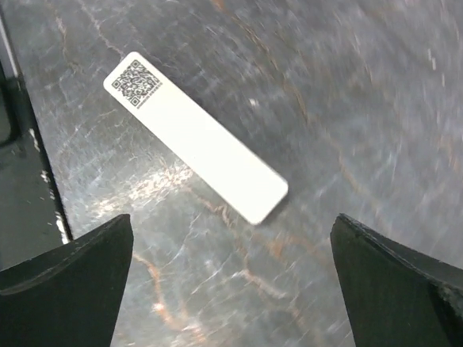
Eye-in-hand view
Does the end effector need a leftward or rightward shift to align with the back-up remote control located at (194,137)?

Pretty sure it's left.

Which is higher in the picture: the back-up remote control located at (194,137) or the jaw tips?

The back-up remote control located at (194,137) is higher in the picture.

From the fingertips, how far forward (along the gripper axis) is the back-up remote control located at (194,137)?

I'd say 9 centimetres.

